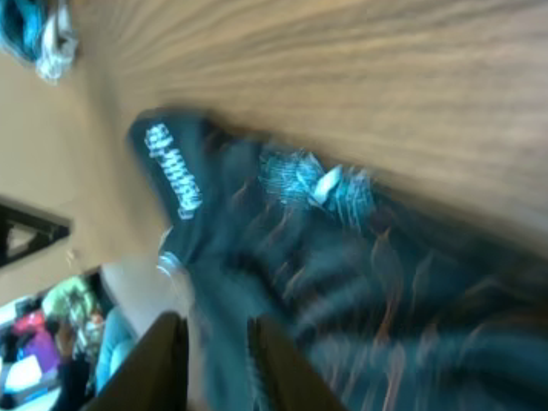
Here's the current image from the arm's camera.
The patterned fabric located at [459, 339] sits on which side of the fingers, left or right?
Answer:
right
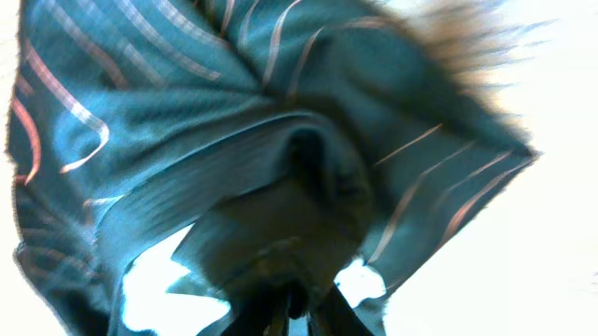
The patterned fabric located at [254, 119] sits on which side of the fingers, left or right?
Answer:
left
